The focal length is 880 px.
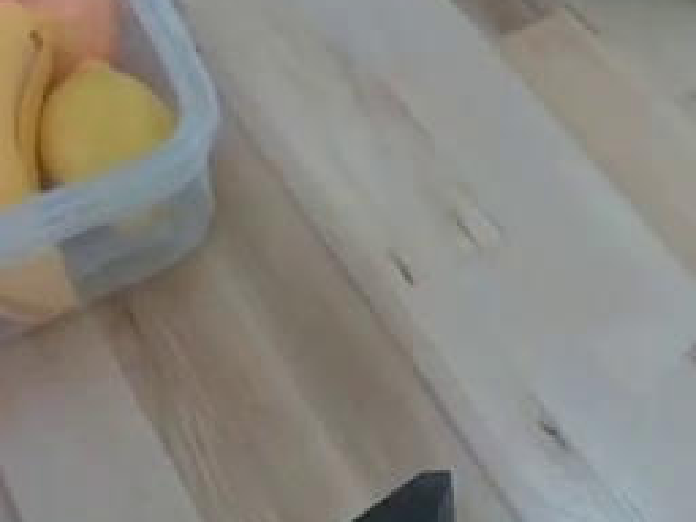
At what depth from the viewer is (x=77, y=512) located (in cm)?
27.8

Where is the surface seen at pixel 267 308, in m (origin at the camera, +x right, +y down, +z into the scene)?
(-0.025, 0.016, 0.306)

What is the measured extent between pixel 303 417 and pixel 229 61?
0.155 meters

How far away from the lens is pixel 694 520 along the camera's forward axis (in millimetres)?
244

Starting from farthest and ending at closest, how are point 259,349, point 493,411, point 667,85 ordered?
point 667,85 → point 259,349 → point 493,411

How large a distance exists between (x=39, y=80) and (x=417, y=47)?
0.135 m

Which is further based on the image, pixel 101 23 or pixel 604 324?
pixel 101 23

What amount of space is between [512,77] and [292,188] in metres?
0.095

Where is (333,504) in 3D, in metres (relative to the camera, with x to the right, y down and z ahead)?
(-0.004, 0.073, 0.266)

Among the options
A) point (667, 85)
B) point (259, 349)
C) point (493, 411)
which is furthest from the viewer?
point (667, 85)

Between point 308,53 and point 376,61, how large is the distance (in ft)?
0.088

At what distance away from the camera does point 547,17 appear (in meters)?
0.359

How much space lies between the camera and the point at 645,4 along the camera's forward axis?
0.356 m

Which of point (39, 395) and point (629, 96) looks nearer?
point (39, 395)

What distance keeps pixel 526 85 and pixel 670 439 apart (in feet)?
0.497

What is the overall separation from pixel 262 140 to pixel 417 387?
117 mm

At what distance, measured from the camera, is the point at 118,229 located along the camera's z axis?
286mm

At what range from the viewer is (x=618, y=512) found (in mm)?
249

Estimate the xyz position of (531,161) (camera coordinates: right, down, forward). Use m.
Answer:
(0.068, -0.037, 0.323)

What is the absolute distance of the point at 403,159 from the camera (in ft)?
1.087

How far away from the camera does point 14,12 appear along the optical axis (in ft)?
0.995

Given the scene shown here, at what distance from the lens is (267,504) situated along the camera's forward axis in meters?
0.270

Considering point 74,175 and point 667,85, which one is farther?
point 667,85
